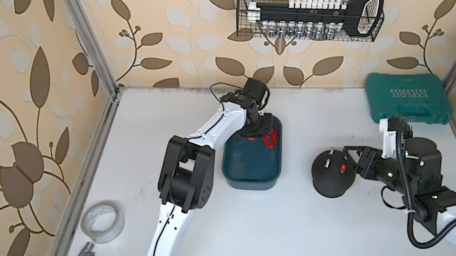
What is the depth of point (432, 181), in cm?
65.6
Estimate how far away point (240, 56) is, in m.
1.162
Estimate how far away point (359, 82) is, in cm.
124.1
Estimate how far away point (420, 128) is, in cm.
111.8
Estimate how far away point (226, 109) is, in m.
0.788
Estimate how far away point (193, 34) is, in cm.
109.4
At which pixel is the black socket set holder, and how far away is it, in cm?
(320, 16), 86.0 cm
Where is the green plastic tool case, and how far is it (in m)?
(418, 97), 1.137 m
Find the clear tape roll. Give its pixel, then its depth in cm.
(103, 221), 92.4 cm
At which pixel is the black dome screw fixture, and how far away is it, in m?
(328, 173), 0.903 m
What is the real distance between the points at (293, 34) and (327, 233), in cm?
51.9
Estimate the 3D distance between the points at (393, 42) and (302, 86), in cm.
33.5
